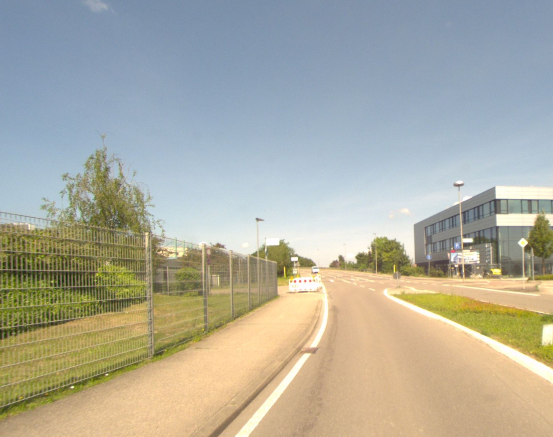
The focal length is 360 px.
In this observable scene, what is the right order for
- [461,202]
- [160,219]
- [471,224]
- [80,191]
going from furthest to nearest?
[471,224]
[461,202]
[160,219]
[80,191]

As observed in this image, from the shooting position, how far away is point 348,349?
738 centimetres

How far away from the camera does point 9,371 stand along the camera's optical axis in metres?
6.37

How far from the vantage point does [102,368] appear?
21.3ft

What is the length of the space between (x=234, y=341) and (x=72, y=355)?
288 centimetres

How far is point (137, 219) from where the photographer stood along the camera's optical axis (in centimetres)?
2182

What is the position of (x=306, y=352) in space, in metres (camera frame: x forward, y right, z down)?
(7.47, 0.66, 2.83)

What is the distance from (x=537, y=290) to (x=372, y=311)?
12.3 meters

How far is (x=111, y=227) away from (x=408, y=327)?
57.6 feet

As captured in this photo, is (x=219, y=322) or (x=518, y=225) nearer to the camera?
(x=219, y=322)

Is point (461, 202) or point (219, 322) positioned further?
point (461, 202)

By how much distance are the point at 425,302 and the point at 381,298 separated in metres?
5.52

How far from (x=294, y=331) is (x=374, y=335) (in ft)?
7.01

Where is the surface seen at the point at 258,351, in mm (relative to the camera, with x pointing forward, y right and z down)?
(7301, -310, 2670)

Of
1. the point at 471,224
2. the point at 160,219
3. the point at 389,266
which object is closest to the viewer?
the point at 160,219

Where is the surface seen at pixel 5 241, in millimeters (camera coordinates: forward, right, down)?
(9578, -5556, 625)

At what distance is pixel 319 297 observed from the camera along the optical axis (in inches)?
885

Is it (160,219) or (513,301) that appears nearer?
(513,301)

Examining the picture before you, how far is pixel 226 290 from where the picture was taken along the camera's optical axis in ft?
35.2

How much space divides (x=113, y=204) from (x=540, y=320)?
2002 cm

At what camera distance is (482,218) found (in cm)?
5539

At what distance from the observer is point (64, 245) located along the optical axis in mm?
10878

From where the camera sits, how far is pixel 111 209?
73.8ft
